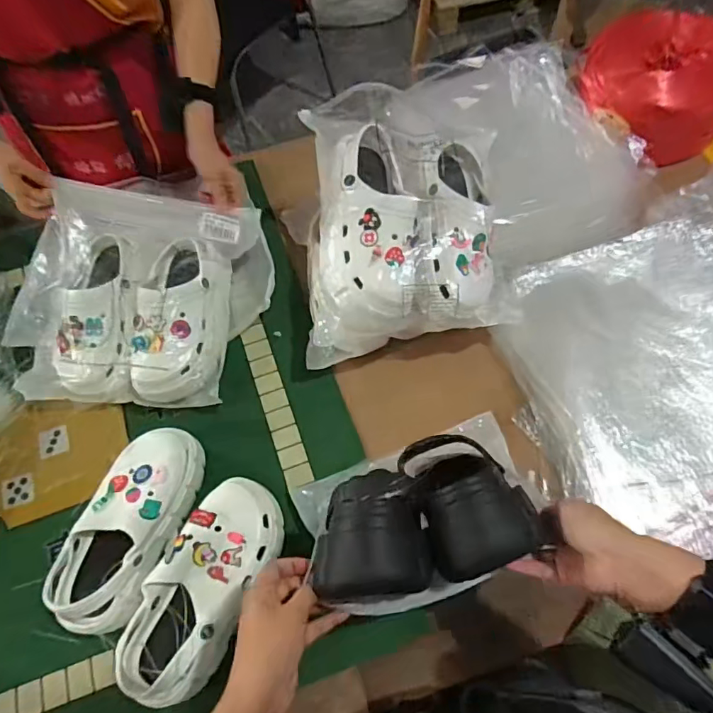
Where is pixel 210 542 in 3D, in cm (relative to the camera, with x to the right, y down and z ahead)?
(-17.4, 22.3, 57.1)

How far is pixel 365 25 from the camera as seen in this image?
191.7 cm

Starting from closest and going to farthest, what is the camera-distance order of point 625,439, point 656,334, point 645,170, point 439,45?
point 625,439
point 656,334
point 645,170
point 439,45

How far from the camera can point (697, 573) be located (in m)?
0.330

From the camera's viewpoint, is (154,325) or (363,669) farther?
(154,325)

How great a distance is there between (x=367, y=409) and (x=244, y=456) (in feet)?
0.661

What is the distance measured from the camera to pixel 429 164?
667 mm

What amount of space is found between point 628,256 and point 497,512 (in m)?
0.515

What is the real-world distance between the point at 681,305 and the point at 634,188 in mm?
233

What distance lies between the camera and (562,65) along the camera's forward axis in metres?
0.871

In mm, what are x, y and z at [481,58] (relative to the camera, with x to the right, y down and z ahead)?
(232, -544, 929)

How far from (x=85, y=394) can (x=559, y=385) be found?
66.4 centimetres

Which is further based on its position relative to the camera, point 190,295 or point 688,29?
point 688,29

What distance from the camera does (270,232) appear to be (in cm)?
86.3

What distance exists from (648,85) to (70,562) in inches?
44.02

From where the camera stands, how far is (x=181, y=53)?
2.357 feet

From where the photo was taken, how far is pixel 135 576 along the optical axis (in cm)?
56.9

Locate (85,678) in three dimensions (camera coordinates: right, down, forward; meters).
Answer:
(-0.333, 0.398, 0.584)

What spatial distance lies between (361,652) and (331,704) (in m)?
0.065

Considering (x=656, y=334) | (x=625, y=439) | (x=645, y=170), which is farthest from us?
(x=645, y=170)

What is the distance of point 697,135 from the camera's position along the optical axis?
0.802m

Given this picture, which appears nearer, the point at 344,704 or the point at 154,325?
the point at 344,704

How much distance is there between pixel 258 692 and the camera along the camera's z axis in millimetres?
336
